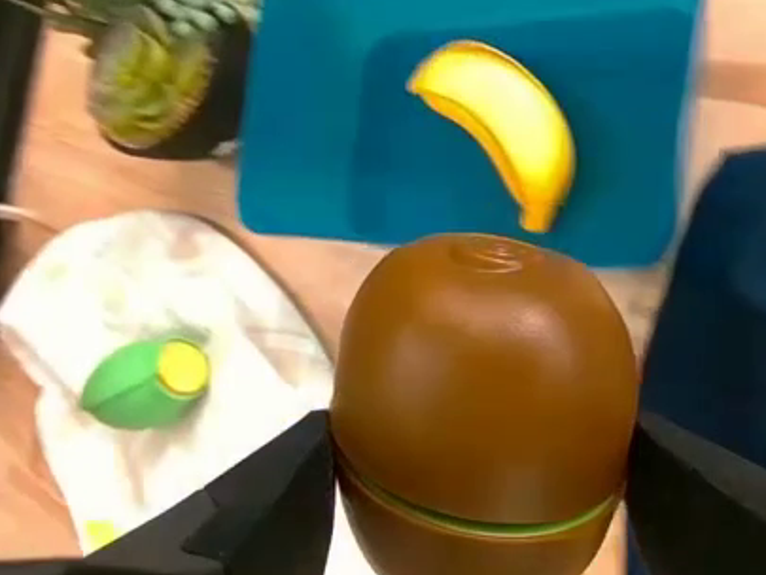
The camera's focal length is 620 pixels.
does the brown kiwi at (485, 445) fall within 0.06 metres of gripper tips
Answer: Yes
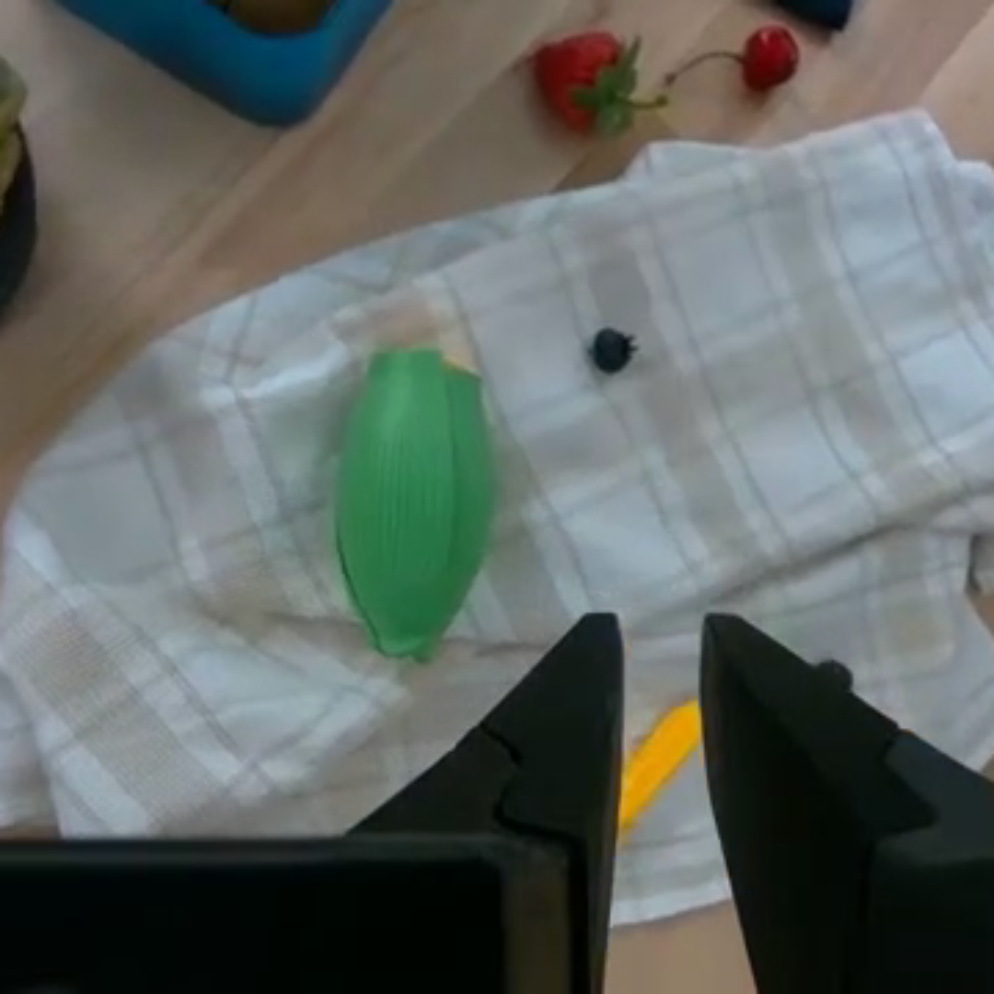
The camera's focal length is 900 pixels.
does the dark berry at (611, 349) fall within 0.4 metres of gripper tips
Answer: Yes
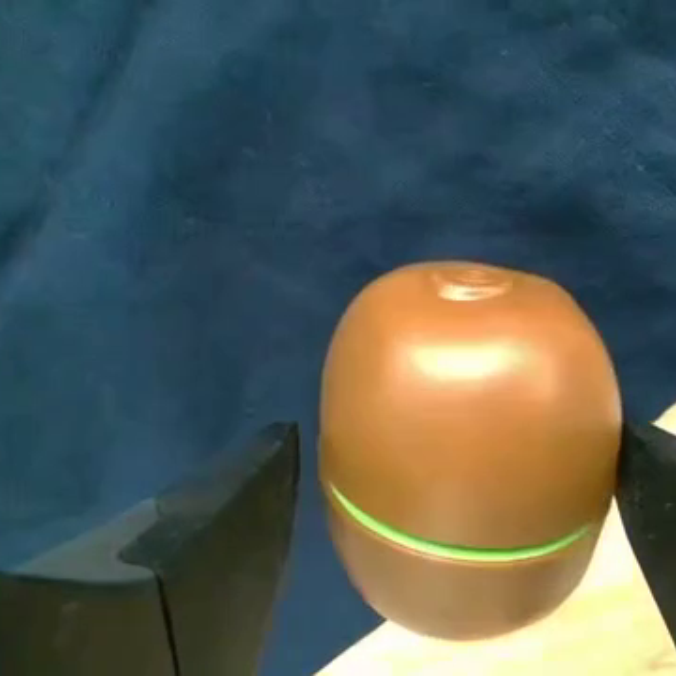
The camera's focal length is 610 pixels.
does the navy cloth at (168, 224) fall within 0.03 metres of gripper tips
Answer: No
